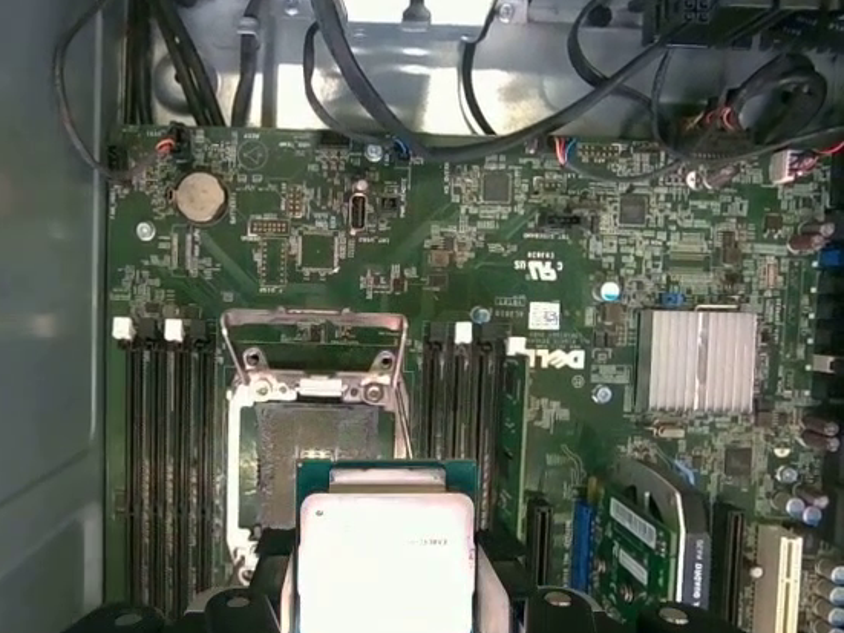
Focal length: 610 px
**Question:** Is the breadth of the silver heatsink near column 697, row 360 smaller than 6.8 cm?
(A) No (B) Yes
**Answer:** (B)

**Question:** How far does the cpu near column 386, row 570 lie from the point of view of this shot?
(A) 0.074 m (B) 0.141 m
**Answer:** (B)

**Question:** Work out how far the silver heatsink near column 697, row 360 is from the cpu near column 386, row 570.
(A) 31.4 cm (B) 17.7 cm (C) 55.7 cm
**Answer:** (B)

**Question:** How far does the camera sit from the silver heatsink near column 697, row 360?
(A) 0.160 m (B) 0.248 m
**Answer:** (B)

